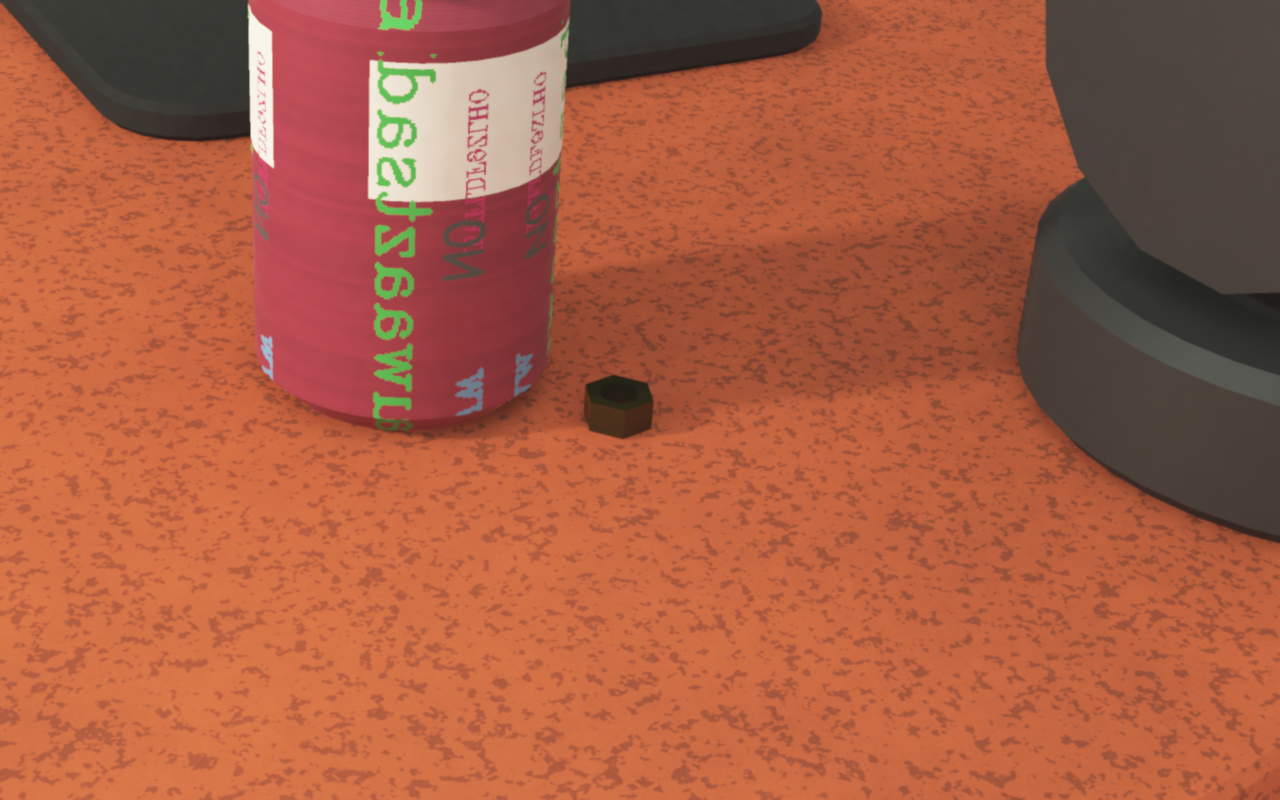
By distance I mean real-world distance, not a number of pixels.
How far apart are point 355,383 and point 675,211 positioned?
0.443 ft

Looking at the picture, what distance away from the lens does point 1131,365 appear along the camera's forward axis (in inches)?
16.40

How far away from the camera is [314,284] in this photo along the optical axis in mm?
409

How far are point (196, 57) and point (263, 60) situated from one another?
6.95 inches

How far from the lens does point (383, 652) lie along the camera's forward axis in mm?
365

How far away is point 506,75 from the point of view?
1.286ft

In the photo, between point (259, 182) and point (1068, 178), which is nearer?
point (259, 182)

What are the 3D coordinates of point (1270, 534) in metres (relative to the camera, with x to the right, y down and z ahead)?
(0.121, 0.026, 0.411)

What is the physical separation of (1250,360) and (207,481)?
19.8cm

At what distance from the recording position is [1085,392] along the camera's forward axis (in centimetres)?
43.0

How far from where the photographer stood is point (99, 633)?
0.363 metres

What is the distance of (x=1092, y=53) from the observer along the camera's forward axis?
0.422 metres

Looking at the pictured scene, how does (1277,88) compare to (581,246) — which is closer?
(1277,88)

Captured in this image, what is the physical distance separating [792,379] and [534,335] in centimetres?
6.1

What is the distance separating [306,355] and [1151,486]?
0.548 ft

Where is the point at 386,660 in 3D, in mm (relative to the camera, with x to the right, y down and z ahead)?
(-43, 44, 363)

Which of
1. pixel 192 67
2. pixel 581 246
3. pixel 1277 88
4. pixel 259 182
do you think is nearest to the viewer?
pixel 1277 88

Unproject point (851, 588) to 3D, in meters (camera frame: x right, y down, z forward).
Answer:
(0.039, 0.034, 0.391)

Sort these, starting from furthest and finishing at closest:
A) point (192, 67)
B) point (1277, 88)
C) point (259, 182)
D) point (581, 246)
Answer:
1. point (192, 67)
2. point (581, 246)
3. point (259, 182)
4. point (1277, 88)

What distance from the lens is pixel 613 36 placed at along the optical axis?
602 mm

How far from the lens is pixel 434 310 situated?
40.9 centimetres

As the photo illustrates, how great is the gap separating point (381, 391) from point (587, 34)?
0.700ft
